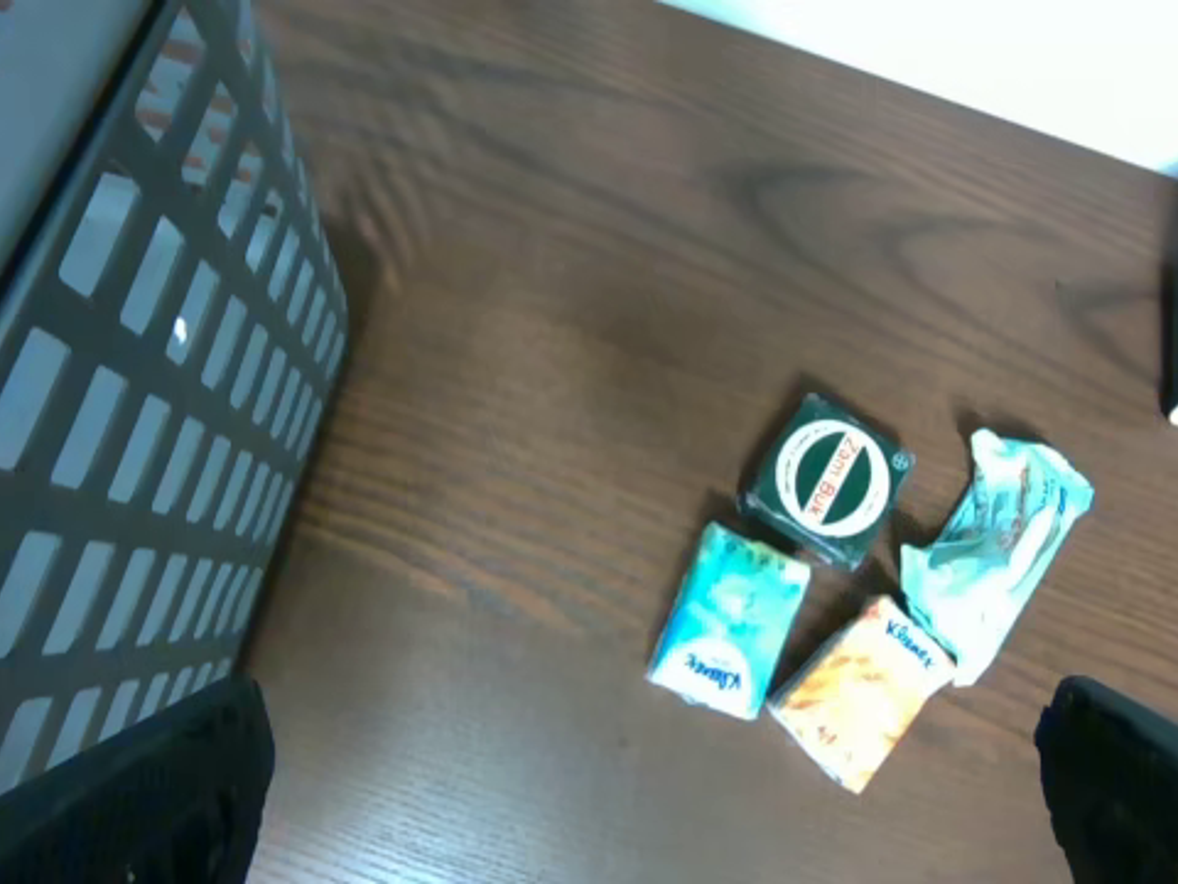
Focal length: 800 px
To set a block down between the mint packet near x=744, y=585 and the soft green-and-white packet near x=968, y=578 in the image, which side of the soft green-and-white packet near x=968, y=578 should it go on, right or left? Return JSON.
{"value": "left"}
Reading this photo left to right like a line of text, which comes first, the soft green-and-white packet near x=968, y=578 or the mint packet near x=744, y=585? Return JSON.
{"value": "the mint packet"}
